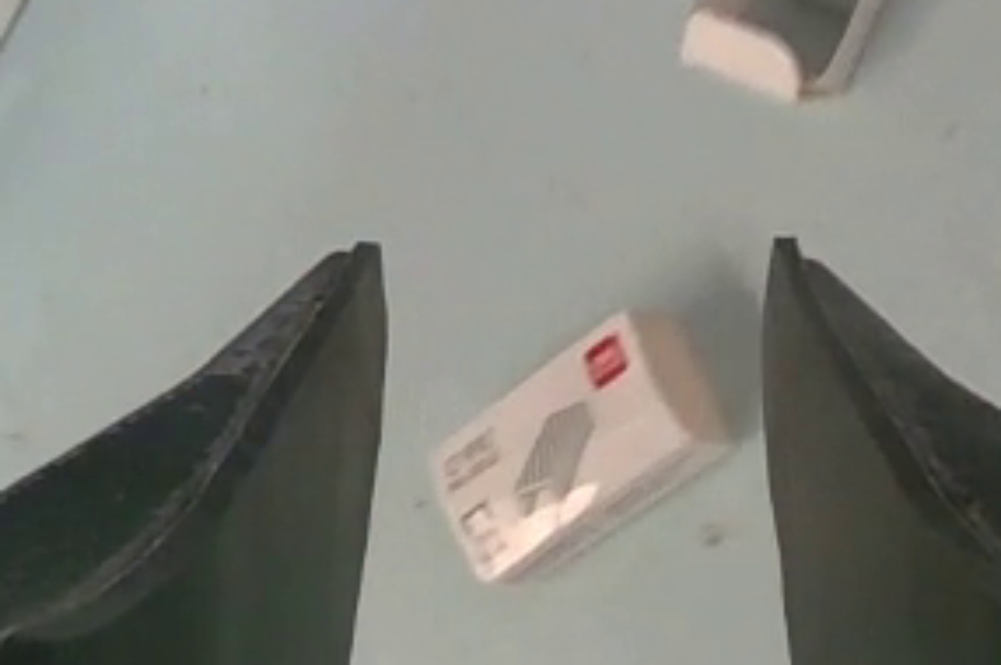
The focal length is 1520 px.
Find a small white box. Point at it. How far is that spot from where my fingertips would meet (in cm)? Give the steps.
Where the fingertips would meet: at (570, 281), depth ≈ 14.9 cm
Small white box: at (579, 449), depth ≈ 27.9 cm
Forward = object depth − fingertip depth = 27.9 − 14.9 = 13.0 cm
Right of the fingertips ≈ 0.0 cm
Down from the fingertips ≈ 4.6 cm
Straight-line distance = √(forward² + right² + down²) = √(13.0² + 0.0² + 4.6²) = 13.8 cm
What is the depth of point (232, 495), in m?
0.086
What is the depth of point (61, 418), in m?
0.393
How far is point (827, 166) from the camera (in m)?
0.287
